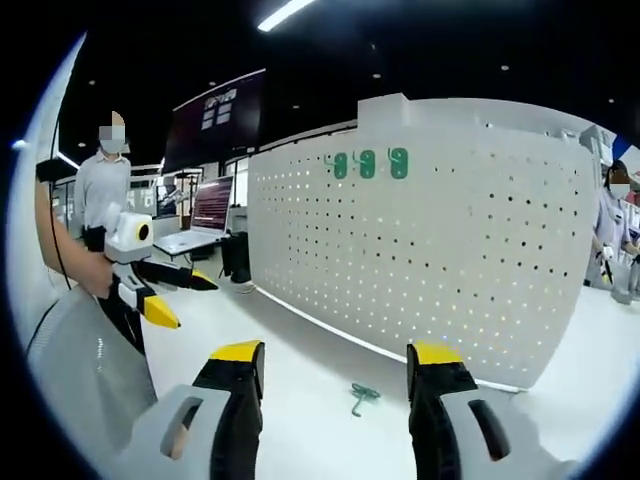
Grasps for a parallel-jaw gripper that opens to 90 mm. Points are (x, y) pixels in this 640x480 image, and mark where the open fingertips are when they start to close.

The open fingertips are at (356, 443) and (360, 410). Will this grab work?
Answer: No

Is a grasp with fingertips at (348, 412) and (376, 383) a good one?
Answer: Yes

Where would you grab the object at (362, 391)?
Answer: [[349, 398], [382, 390]]

